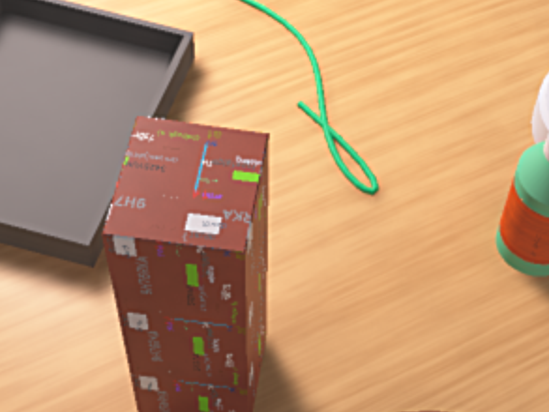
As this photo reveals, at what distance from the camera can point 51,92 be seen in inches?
32.97

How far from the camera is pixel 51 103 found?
831 millimetres

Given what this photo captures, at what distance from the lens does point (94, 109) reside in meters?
0.83

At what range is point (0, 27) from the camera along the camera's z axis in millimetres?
875

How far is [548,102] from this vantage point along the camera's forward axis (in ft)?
2.62

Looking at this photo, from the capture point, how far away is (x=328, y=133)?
0.82 meters
